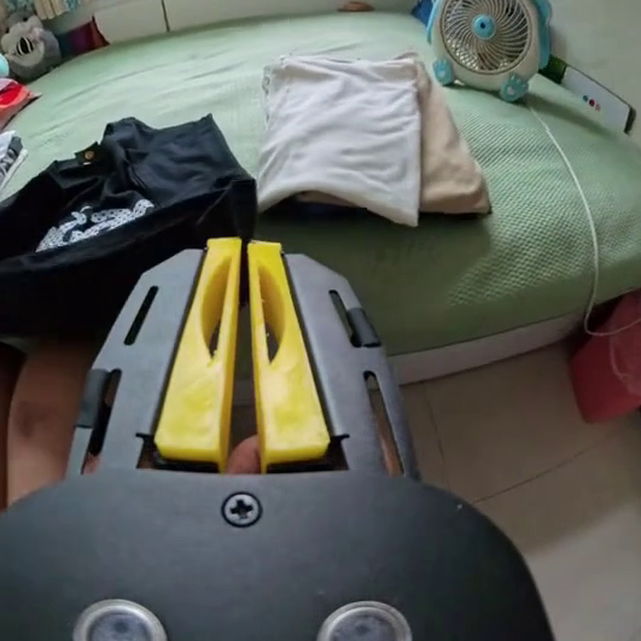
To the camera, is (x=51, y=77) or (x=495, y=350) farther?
(x=51, y=77)

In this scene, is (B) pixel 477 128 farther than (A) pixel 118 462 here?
Yes

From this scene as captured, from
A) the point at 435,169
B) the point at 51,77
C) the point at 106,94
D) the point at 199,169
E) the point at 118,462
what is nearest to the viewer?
the point at 118,462

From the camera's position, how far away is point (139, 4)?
3.190ft

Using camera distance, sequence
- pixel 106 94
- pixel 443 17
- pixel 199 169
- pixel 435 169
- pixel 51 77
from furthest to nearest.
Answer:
pixel 51 77, pixel 106 94, pixel 443 17, pixel 199 169, pixel 435 169

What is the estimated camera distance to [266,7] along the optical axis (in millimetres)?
1147

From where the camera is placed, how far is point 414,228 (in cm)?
39.2

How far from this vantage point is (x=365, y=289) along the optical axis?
1.244 feet

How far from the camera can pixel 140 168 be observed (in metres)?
0.45

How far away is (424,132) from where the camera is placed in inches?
15.39

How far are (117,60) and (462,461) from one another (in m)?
1.74

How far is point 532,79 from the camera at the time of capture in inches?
25.97

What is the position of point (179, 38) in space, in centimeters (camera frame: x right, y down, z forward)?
(-57.4, -121.2, 102.9)

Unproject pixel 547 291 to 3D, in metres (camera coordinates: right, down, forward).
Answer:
(0.308, -0.025, 0.408)

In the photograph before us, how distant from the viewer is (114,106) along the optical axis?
2.027 feet

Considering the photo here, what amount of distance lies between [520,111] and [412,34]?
67.4cm

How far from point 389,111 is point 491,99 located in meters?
0.40

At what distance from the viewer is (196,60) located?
2.664 ft

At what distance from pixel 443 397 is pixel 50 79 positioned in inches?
73.72

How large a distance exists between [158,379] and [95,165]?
581 millimetres

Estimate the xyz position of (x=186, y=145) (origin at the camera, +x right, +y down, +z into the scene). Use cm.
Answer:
(-22.5, -29.7, 49.1)

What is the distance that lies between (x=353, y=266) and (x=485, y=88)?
23.38 inches
